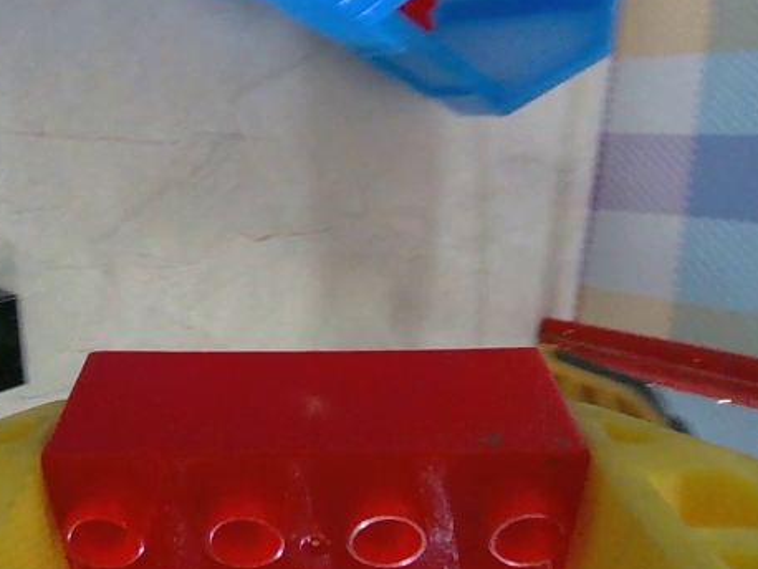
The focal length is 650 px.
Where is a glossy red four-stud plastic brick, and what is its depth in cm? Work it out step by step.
Position in the image: (288, 472)
Edge pixels: (43, 470), (586, 470)
Apparent size = 586 − 43 = 543 px
Physical size ≈ 6.1 cm
Distance = focal length × physical size / apparent size = 650 × 6.1 / 543 = 7.3 cm
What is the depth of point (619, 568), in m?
0.068
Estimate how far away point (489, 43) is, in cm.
39.2
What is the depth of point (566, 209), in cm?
62.4
